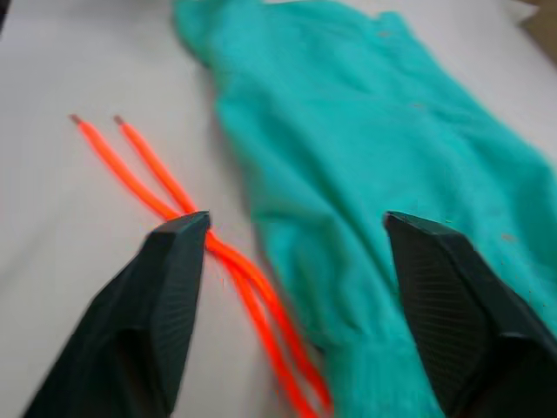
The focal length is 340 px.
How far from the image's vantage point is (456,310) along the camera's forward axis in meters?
0.064

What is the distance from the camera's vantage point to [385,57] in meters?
0.321

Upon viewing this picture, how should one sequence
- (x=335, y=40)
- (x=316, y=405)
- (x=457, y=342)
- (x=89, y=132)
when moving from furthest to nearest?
(x=335, y=40) > (x=89, y=132) > (x=316, y=405) > (x=457, y=342)

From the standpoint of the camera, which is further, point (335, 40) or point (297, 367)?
point (335, 40)

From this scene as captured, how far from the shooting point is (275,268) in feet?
0.543

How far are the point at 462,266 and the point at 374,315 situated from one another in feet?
0.290

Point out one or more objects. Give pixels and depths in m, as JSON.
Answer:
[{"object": "drawstring", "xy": [180, 193], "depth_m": 0.183}]

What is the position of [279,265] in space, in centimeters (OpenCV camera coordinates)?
(0.1, 2.8, 16.5)

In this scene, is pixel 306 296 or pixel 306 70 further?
pixel 306 70

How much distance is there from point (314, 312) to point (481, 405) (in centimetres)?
9.5

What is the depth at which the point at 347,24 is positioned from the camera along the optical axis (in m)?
0.327

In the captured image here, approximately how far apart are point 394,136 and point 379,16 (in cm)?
19.4

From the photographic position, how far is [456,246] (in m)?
0.070

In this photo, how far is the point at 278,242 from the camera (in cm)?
17.2

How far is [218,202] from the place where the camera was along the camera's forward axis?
183mm

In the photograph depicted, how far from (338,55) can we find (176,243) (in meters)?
0.257

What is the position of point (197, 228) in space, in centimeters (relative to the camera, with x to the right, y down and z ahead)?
(-2.2, 0.6, 9.1)

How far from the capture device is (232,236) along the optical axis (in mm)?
172
